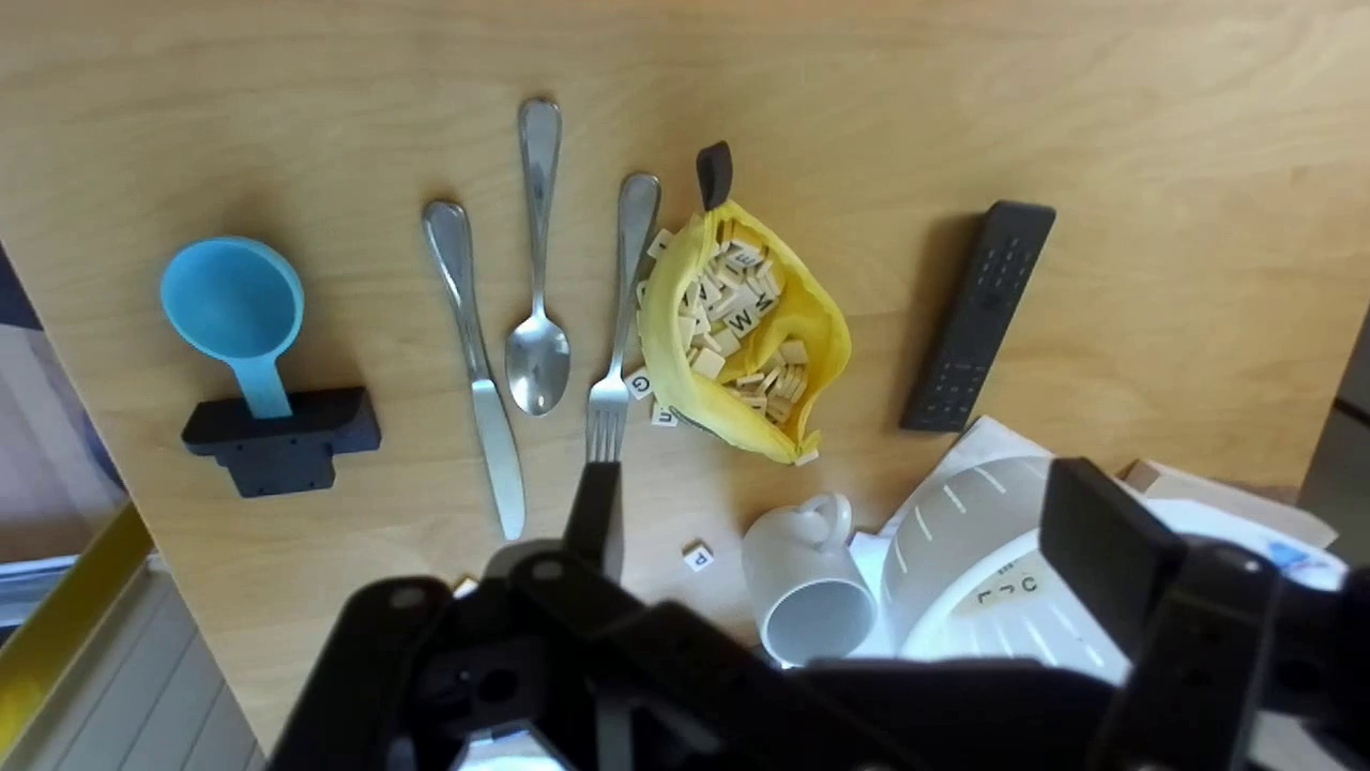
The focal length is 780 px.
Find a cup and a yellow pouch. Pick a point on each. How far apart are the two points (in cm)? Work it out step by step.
Cup: pixel (791, 557), depth ~ 54.5 cm
Yellow pouch: pixel (824, 327), depth ~ 50.5 cm
Gap in the image plane ~ 15.8 cm
Depth gap = 54.5 - 50.5 = 4.0 cm
Straight-line distance = sqrt(gap in the image plane**2 + depth gap**2) = sqrt(15.8**2 + 4.0**2) = 16.3 cm
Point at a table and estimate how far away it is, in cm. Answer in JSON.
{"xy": [1166, 245], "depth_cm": 55.7}
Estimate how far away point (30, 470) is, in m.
1.380
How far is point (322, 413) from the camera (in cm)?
48.0
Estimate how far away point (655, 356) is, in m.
0.498
